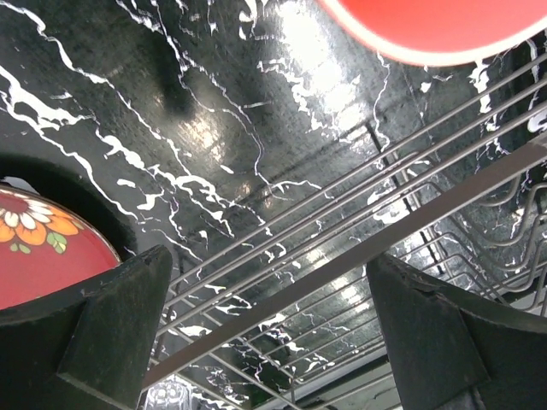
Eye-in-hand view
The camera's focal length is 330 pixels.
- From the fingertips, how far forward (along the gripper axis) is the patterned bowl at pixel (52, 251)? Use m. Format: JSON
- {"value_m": 0.049}
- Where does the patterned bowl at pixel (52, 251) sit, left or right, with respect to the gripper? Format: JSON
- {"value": "left"}
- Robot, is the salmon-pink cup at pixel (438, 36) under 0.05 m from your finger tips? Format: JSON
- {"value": false}
